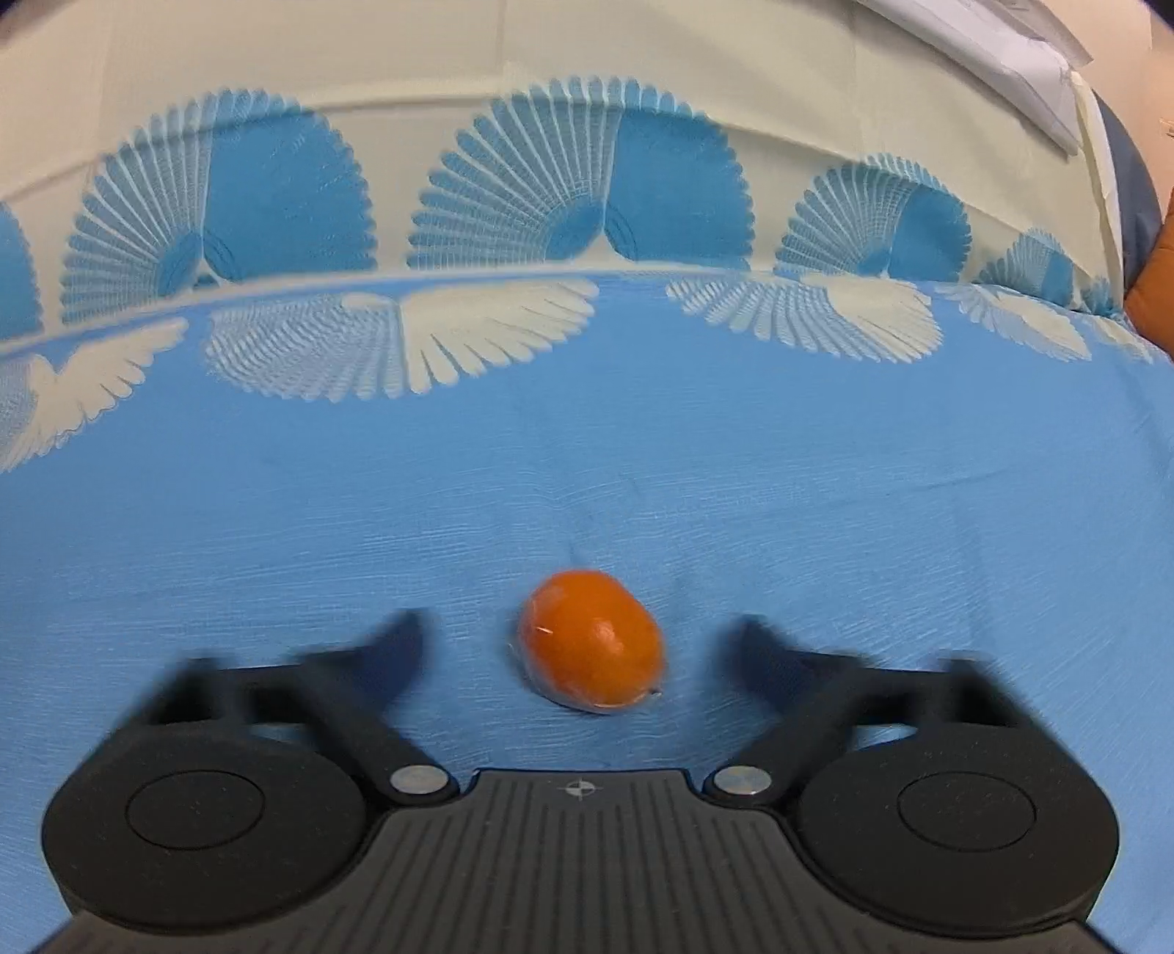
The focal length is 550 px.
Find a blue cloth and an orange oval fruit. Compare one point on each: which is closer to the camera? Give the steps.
Blue cloth: at (292, 514), depth ≈ 18.1 cm
Orange oval fruit: at (590, 639), depth ≈ 12.8 cm
Comparison: 12.8 < 18.1
Answer: orange oval fruit
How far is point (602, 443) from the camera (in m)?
0.220
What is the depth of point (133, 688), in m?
0.118
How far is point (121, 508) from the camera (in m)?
0.177
